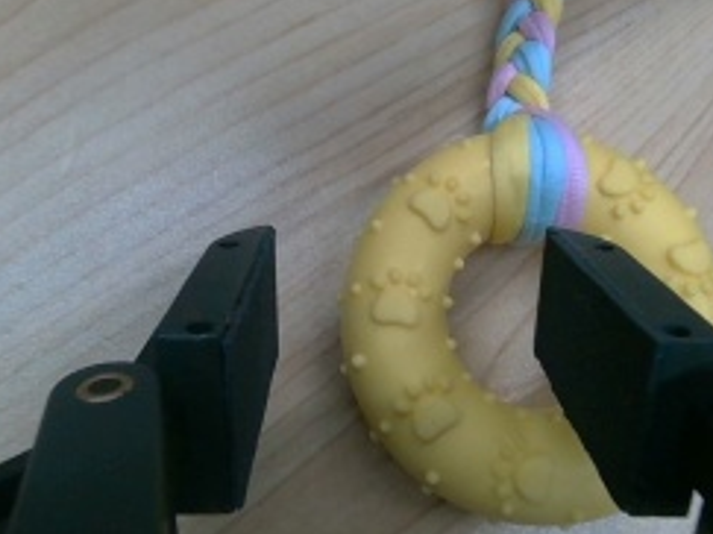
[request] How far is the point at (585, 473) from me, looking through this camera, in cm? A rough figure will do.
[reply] It's 9 centimeters away.
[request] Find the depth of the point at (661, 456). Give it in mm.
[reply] 72 millimeters or so.
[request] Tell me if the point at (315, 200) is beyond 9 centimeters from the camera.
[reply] yes
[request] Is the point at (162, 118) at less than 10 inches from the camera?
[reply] yes
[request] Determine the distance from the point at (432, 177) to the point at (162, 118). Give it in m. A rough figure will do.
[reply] I get 0.06 meters.
